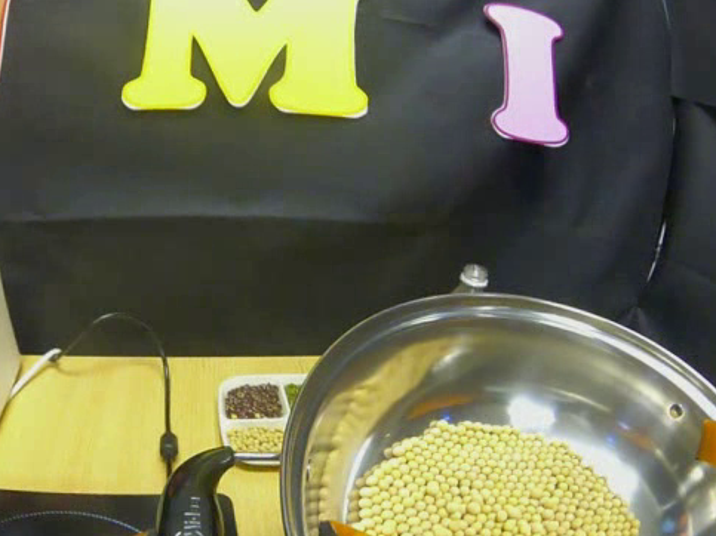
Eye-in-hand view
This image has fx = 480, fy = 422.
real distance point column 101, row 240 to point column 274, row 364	30.0 centimetres
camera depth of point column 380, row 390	21.8 centimetres
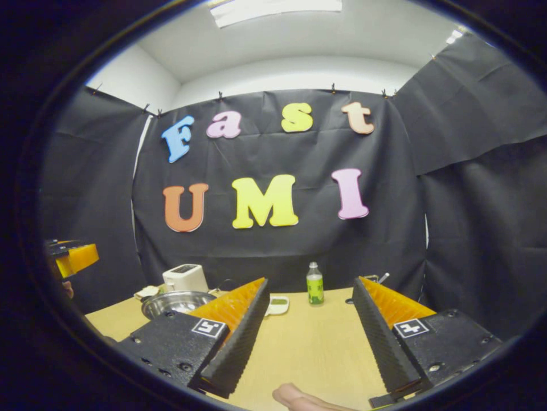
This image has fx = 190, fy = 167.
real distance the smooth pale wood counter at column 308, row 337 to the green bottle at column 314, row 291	21.7 centimetres
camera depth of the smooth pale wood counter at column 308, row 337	40.7 centimetres
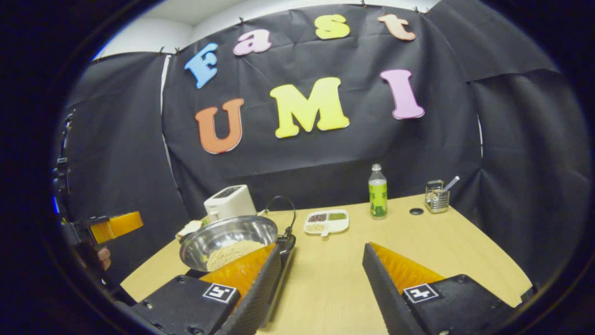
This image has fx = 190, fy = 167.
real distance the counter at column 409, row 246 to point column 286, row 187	64.9 centimetres
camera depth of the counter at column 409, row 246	37.9 centimetres
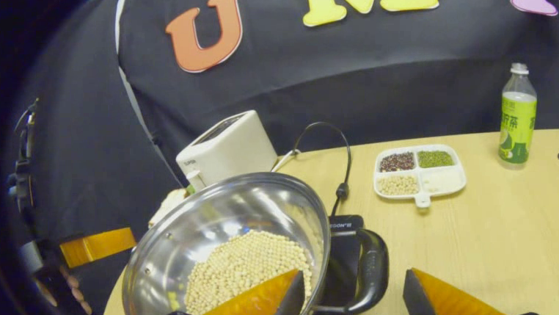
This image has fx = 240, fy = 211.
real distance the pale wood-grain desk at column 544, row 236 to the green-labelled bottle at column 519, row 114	21.9 centimetres
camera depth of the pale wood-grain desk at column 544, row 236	13.3 centimetres
